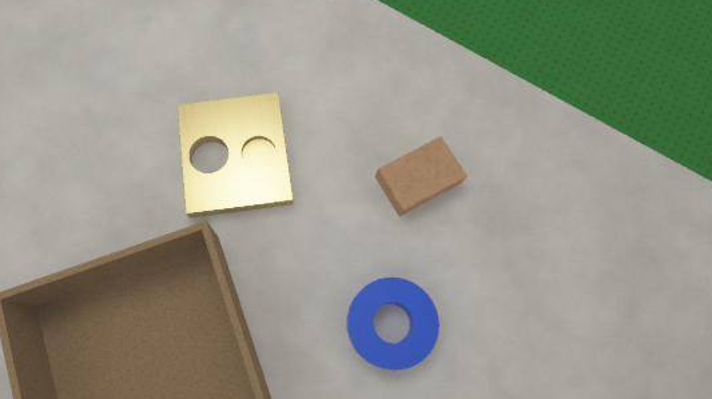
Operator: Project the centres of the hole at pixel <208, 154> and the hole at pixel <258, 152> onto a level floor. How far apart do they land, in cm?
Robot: About 4.3 cm.
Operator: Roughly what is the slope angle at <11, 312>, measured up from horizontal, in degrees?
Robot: About 90°.
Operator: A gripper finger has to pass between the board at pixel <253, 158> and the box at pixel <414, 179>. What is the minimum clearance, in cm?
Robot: About 7.4 cm.
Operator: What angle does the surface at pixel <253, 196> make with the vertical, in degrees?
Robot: About 89°.
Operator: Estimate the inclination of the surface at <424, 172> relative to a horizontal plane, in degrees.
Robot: About 0°.
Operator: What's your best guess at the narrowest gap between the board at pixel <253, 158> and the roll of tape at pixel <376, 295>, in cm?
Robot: About 9.3 cm.
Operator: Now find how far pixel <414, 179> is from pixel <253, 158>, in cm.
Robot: About 14.1 cm.
